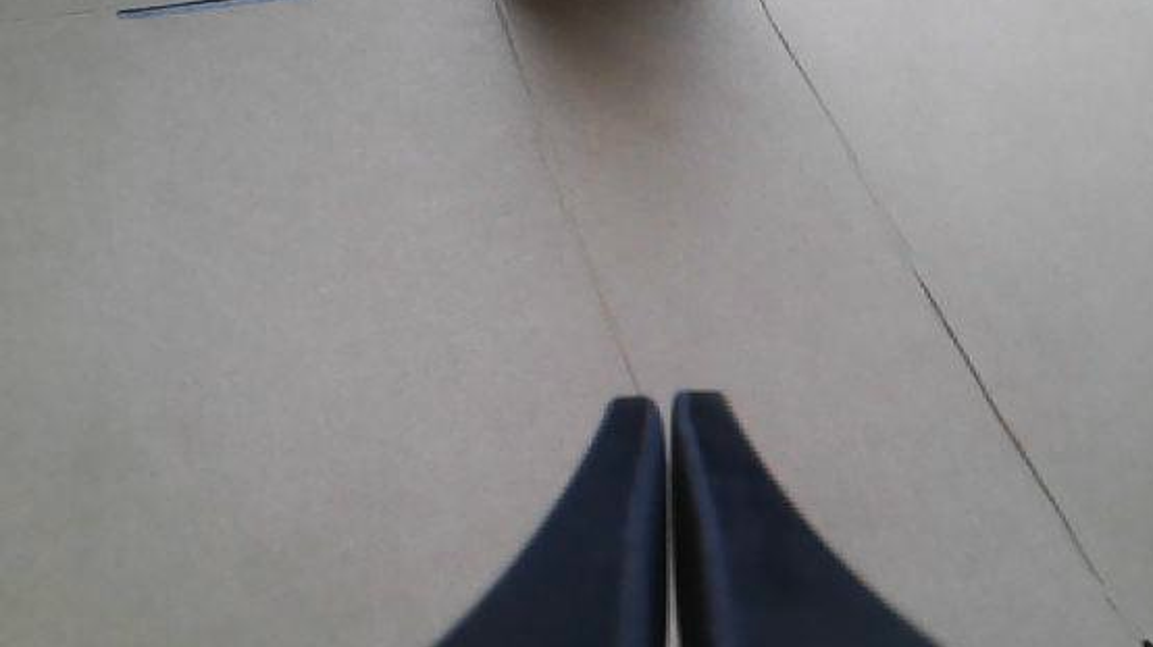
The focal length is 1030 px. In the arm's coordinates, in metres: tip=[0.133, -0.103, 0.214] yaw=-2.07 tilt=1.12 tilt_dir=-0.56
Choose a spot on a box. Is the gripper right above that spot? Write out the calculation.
Box: at (315, 275)
Spot straight below the gripper: below the picture
Gap right in the picture ≈ -0.089 m
Gap up in the picture ≈ 0.149 m
Picture right, in the arm's axes = (cos(yaw), sin(yaw)) = (cos(-2.07), sin(-2.07)) = (-0.479, -0.878)
Picture up, in the arm's axes = (-sin(yaw), cos(yaw)) = (0.878, -0.479)
Move = gap right × picture right + gap up × picture up = -0.089 × (-0.479, -0.878) + 0.149 × (0.878, -0.479) = (0.173, 0.007) m
Target = tip + move = (0.133, -0.103) + (0.173, 0.007) = (0.306, -0.096) m
Length of the move = √(0.173² + 0.007²) = 0.173 m
Lined up (within 0.02 m)? 0.173 ≥ 0.02, so no
